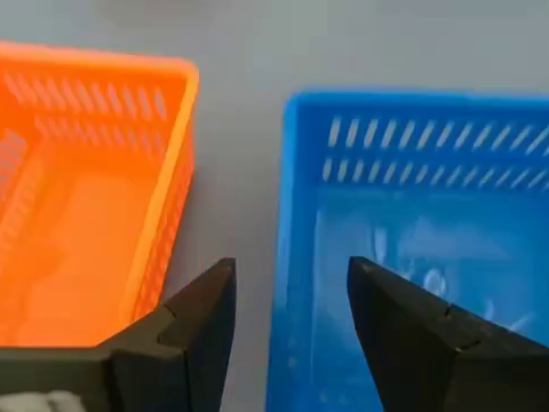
The distance between the lens and the red basket at (37, 196) is 6.9 inches.
The estimated depth of the point at (212, 147) from the camera is 7.2 inches.
Depth-wise, of the point at (444, 26) and the point at (16, 261), the nearer is the point at (16, 261).
The point at (73, 216) is at a depth of 6.7 inches.
Relative to the camera, the point at (366, 187) sits at a depth of 6.9 inches.
